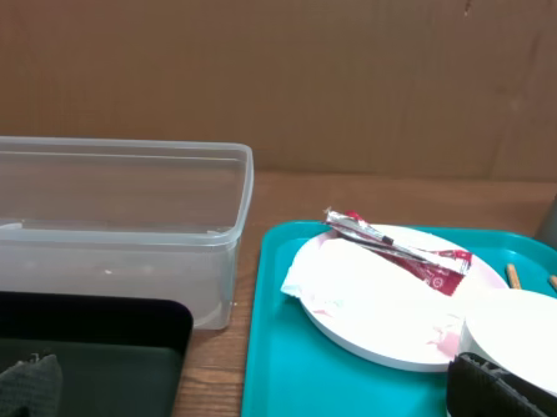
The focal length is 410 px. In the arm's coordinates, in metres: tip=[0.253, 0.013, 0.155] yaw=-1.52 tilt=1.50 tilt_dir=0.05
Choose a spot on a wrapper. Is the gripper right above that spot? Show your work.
Wrapper: at (400, 249)
Spot straight below the gripper: below the picture
Gap right in the picture ~ 0.139 m
Gap up in the picture ~ 0.254 m
Picture right, in the arm's axes = (cos(yaw), sin(yaw)) = (cos(-1.52), sin(-1.52)) = (0.051, -0.999)
Picture up, in the arm's axes = (-sin(yaw), cos(yaw)) = (0.999, 0.051)
Move = gap right * picture right + gap up * picture up = 0.139 * (0.051, -0.999) + 0.254 * (0.999, 0.051) = (0.261, -0.126) m
New position = tip + move = (0.253, 0.013) + (0.261, -0.126) = (0.514, -0.113) m
Length of the move = sqrt(0.261**2 + (-0.126)**2) = 0.290 m
Lined up (within 0.02 m)? 0.290 >= 0.02, so no
